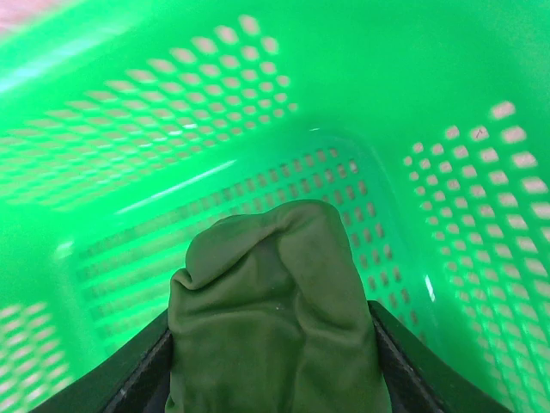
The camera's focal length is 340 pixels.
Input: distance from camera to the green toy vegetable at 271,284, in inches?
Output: 3.7 inches
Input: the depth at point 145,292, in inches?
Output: 7.4 inches
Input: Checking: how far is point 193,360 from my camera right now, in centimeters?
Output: 8.7 centimeters
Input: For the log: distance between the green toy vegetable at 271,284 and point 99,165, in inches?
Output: 3.8 inches
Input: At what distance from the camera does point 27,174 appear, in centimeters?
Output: 13.0 centimeters
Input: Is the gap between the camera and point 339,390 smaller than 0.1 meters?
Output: Yes
